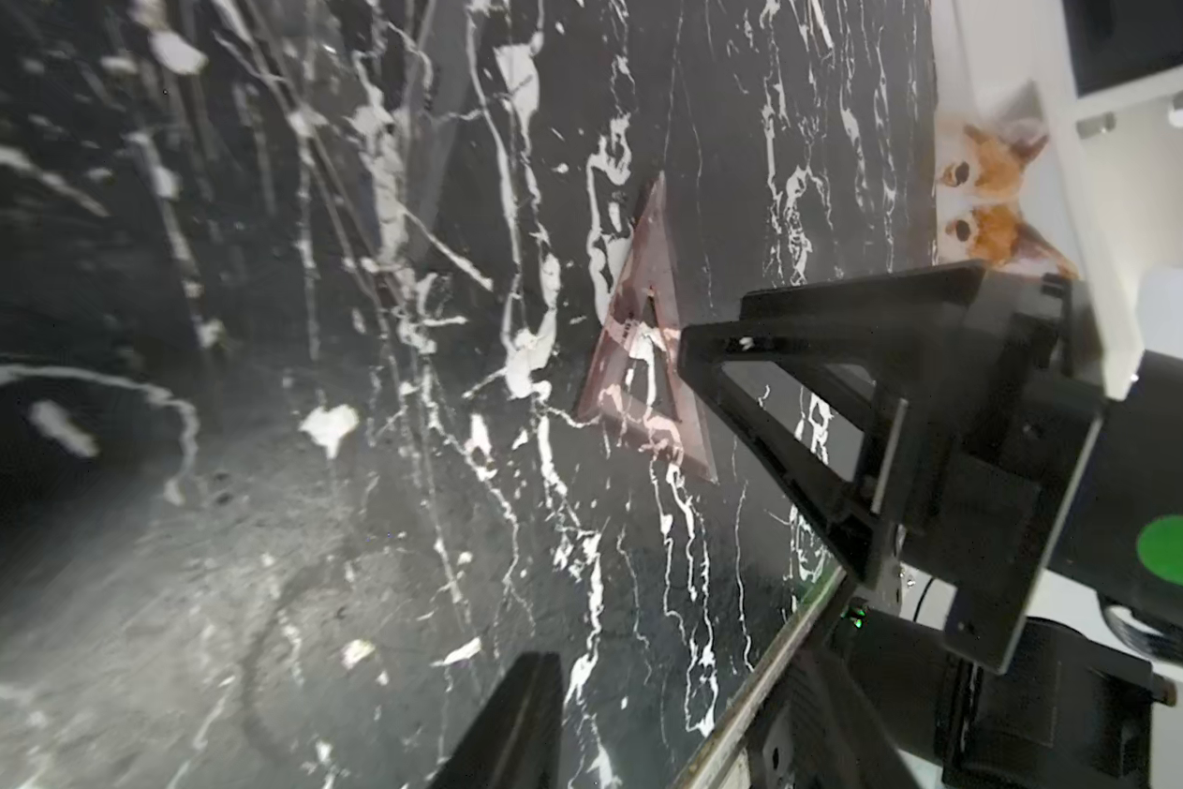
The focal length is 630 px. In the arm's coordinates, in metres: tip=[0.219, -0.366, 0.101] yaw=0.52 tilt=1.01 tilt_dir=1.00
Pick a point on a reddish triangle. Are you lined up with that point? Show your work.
Reddish triangle: pixel (637, 349)
Where the gripper would land, going straight down: (367, 546)
Gap right in the image ≈ 0.097 m
Gap up in the image ≈ 0.036 m
Image right, in the arm's axes = (cos(yaw), sin(yaw)) = (cos(0.52), sin(0.52)) = (0.868, 0.497)
Image up, in the arm's axes = (-sin(yaw), cos(yaw)) = (-0.497, 0.868)
Move = gap right × image right + gap up × image up = 0.097 × (0.868, 0.497) + 0.036 × (-0.497, 0.868) = (0.066, 0.079) m
Target = tip + move = (0.219, -0.366) + (0.066, 0.079) = (0.285, -0.287) m
Distance to move = √(0.066² + 0.079²) = 0.103 m
Lined up (within 0.02 m)? 0.103 ≥ 0.02, so no
